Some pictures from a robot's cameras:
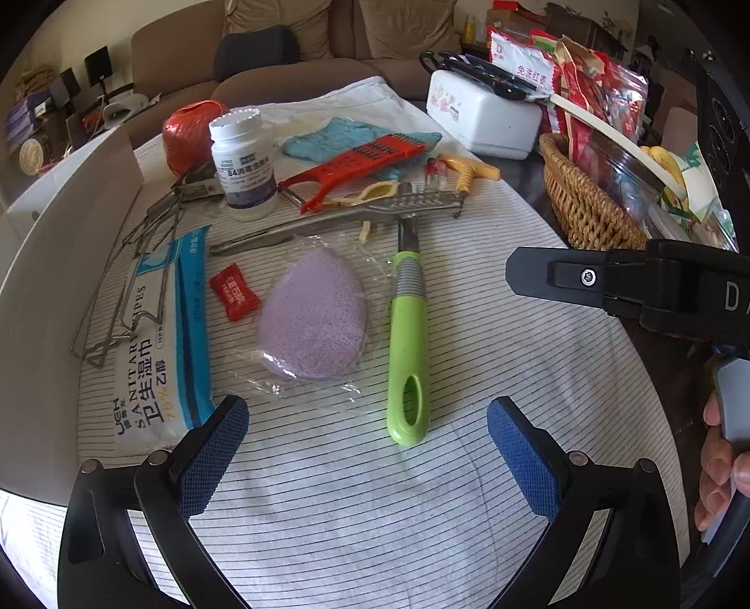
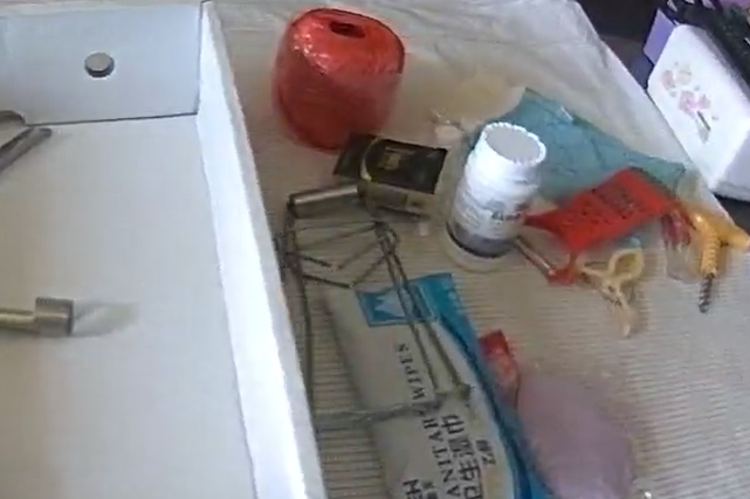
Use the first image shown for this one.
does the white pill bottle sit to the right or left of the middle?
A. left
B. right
A
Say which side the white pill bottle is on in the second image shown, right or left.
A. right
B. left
A
